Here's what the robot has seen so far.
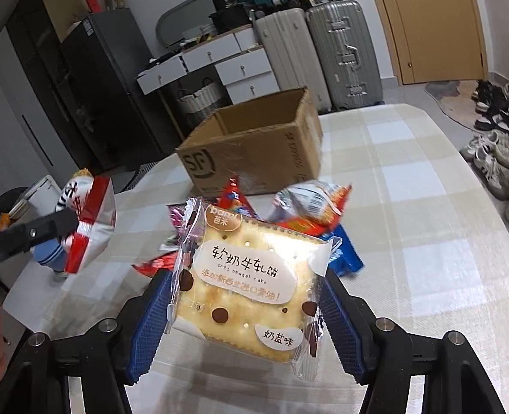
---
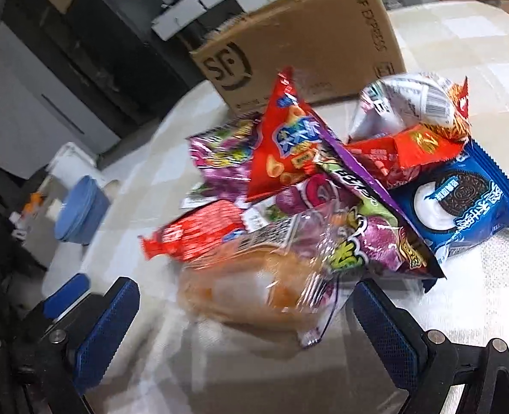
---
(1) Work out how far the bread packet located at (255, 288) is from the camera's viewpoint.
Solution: 114 millimeters.
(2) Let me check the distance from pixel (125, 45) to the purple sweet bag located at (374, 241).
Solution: 2380 millimeters.
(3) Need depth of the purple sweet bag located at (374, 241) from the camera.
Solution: 110 millimeters.
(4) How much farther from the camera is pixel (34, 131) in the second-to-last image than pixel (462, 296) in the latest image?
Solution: 2331 millimeters.
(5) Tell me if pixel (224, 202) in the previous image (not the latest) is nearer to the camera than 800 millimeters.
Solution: Yes.
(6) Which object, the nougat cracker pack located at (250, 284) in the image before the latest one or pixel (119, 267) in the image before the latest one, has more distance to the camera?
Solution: Pixel (119, 267) in the image before the latest one.
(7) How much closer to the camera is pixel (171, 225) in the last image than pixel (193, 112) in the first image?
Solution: 1787 millimeters.
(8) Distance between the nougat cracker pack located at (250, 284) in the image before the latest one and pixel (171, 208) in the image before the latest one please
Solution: 304 millimeters.
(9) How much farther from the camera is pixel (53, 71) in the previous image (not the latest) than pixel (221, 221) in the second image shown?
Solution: 1687 millimeters.
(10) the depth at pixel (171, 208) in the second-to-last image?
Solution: 383 millimeters.
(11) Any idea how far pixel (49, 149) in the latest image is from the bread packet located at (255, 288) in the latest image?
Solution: 3835 millimeters.
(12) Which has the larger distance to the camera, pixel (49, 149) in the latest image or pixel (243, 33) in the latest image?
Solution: Pixel (49, 149) in the latest image.
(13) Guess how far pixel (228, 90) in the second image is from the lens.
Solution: 295 millimeters.
